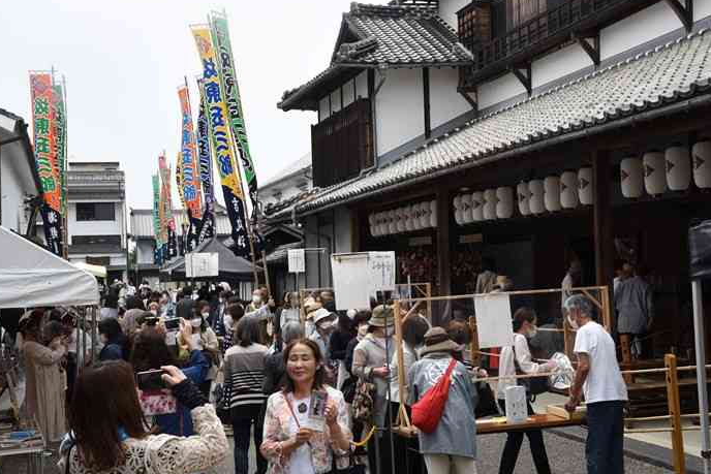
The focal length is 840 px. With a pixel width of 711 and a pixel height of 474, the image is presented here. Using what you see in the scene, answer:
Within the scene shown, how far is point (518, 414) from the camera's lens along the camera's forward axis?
315 inches

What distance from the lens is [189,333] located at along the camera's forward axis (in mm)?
7442

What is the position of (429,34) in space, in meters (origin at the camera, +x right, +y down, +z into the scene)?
(1.83, -5.00, 20.85)

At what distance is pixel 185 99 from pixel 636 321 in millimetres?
20706

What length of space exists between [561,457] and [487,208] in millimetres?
6456

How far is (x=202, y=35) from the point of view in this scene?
65.6 feet

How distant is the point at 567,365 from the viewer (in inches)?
353

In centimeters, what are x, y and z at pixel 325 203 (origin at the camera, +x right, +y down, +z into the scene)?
(-73, -79, 2010)

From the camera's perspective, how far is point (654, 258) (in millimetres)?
15044

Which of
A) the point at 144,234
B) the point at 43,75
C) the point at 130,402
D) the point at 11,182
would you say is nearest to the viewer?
the point at 130,402

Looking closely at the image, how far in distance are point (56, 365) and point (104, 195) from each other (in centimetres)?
5925

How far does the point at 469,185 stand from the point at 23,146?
49.3 feet

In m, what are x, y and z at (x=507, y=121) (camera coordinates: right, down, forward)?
(2.78, -2.11, 15.37)

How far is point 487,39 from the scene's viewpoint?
18.7m

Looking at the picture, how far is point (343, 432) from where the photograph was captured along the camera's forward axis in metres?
5.23

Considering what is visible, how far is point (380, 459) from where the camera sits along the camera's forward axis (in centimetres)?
828

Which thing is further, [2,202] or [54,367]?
[2,202]

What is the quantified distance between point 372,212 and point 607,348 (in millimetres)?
13923

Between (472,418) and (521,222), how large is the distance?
40.2 ft

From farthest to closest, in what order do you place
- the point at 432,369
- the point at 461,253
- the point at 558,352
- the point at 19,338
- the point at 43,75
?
the point at 43,75 → the point at 461,253 → the point at 19,338 → the point at 558,352 → the point at 432,369

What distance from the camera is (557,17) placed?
15.6 m

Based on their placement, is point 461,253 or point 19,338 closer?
point 19,338
